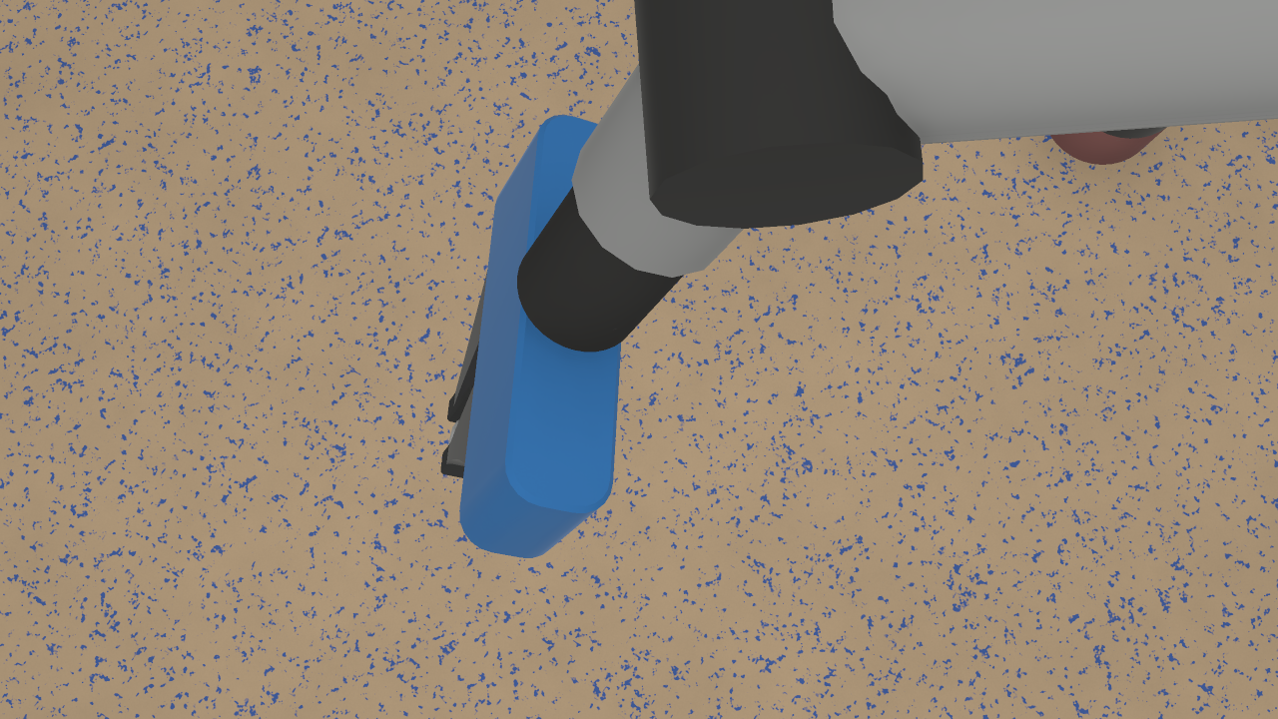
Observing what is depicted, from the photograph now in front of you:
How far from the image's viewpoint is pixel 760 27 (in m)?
0.28

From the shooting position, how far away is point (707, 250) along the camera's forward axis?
1.143ft

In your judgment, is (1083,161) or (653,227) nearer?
(653,227)

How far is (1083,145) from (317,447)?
0.42 m

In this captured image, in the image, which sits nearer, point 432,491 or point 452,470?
point 452,470

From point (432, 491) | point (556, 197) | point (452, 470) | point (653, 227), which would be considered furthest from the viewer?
point (432, 491)

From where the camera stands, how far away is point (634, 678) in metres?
0.63

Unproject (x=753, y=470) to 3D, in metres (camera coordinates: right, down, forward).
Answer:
(0.057, 0.056, 0.644)

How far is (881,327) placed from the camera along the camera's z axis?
657 mm

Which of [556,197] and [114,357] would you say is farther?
[114,357]

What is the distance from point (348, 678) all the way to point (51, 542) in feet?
0.54

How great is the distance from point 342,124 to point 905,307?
30.8 centimetres

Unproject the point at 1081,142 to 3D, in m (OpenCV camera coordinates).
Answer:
(0.224, -0.110, 0.653)

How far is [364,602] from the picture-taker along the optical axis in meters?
0.63

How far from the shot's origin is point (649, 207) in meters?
0.33

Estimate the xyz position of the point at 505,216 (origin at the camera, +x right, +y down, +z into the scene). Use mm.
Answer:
(-47, -51, 458)

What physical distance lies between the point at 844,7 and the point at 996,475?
1.351 feet

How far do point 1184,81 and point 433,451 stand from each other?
45.4 centimetres

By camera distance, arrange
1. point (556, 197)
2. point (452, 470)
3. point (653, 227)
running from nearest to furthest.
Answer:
point (653, 227), point (556, 197), point (452, 470)

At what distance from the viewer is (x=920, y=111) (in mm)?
281

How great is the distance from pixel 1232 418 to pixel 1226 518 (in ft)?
0.17

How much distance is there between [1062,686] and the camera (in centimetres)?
62.5

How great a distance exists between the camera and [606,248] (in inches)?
13.85
